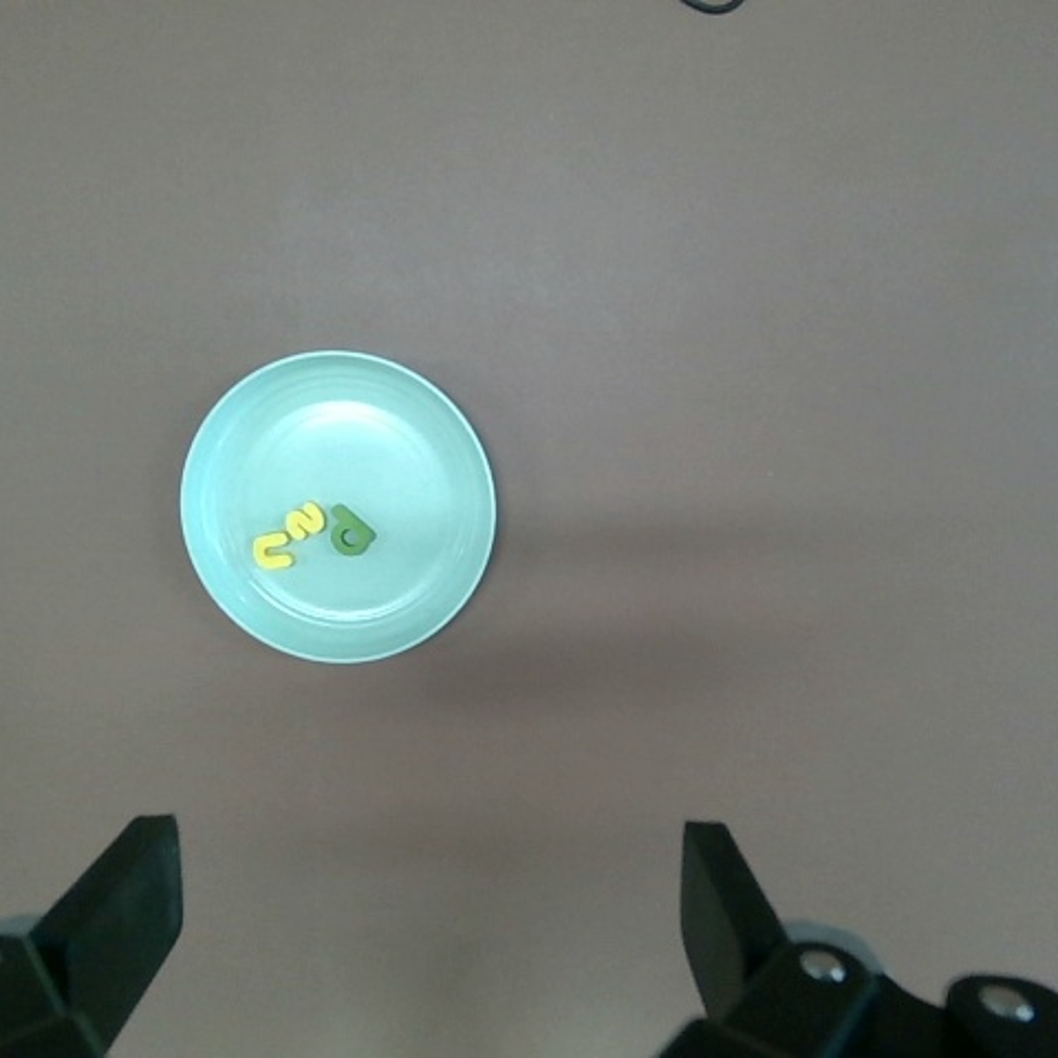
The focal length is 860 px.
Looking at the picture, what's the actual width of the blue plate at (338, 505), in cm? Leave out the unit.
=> 19.9
